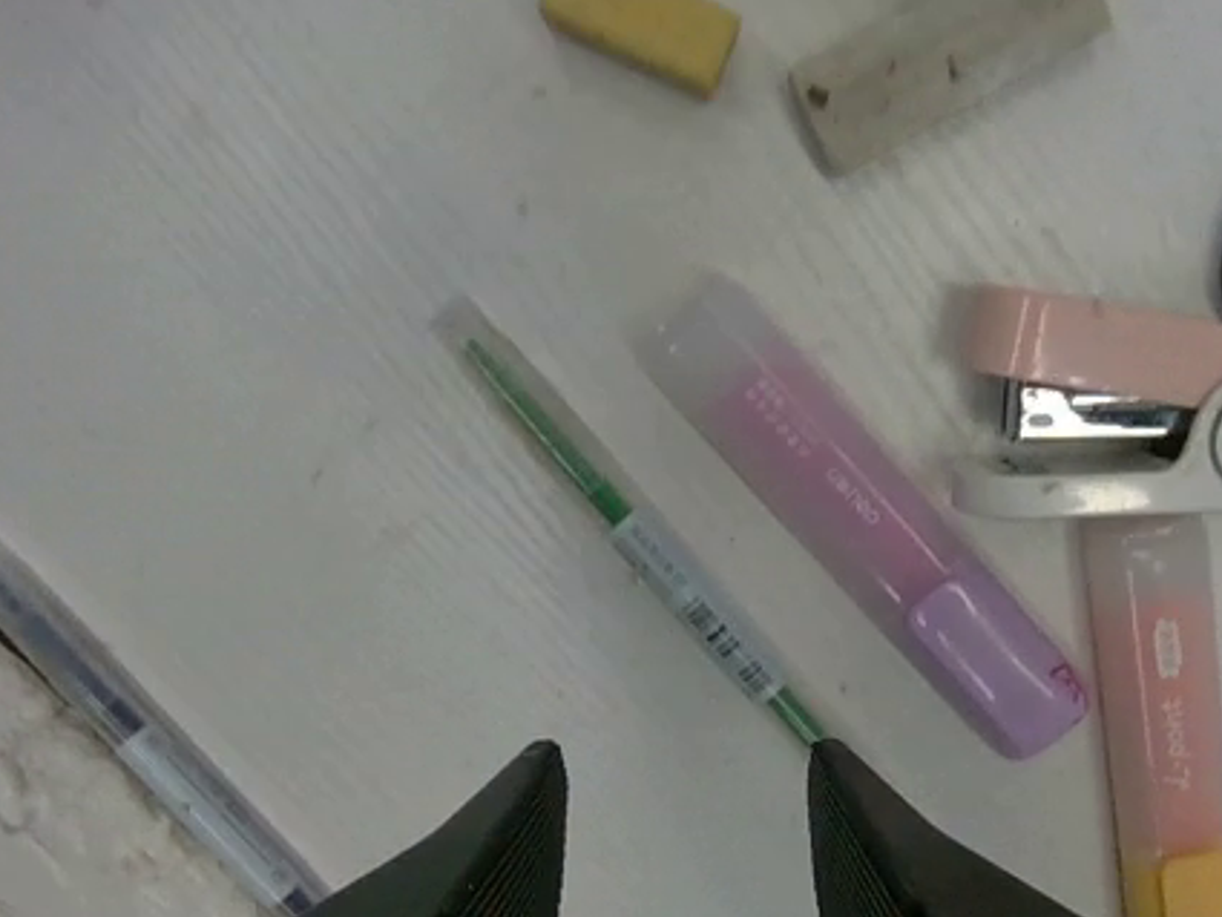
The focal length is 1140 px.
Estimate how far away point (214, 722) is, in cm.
24.5
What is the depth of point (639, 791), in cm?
24.9
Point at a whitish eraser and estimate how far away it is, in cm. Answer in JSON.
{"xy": [947, 44], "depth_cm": 19.5}
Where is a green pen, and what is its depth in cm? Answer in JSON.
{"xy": [631, 533], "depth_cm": 22.8}
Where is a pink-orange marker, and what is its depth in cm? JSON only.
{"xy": [1163, 743], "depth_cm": 23.3}
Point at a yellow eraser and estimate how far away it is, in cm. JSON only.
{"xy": [639, 15], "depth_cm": 18.5}
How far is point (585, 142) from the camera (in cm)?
21.0
